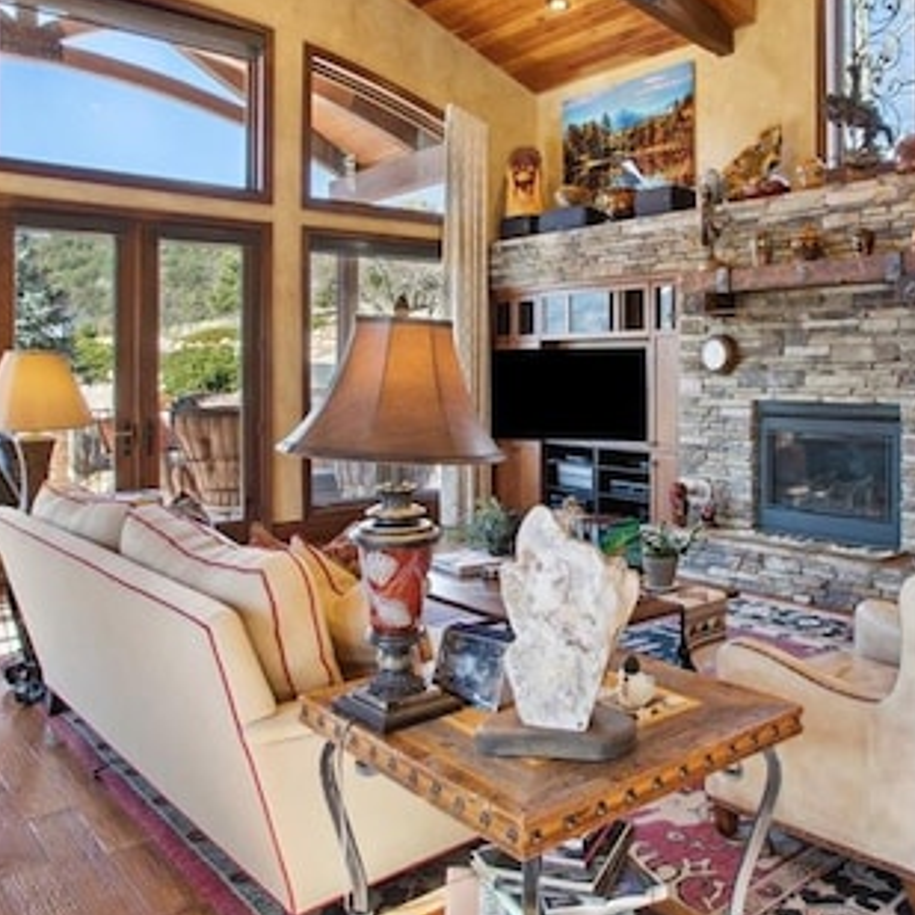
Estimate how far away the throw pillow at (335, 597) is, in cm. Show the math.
Endpoints: (299, 536), (360, 674)
Actual span ~ 40.2 cm
Span in pixels = sqrt((360 - 299)**2 + (674 - 536)**2) = 151 px
Focal length ~ 950 px
Depth = focal length * actual span / span in pixels = 950 * 40.2 / 151 = 252.9 cm
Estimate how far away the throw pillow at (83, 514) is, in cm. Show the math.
Endpoints: (38, 493), (124, 525)
Actual span ~ 31.4 cm
Span in pixels = sqrt((124 - 38)**2 + (525 - 493)**2) = 92 px
Depth = focal length * actual span / span in pixels = 950 * 31.4 / 92 = 324.2 cm
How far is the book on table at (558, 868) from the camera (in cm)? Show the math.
Endpoints: (471, 864), (633, 832)
Actual span ~ 35.0 cm
Span in pixels = sqrt((633 - 471)**2 + (864 - 832)**2) = 165 px
Depth = focal length * actual span / span in pixels = 950 * 35.0 / 165 = 201.5 cm
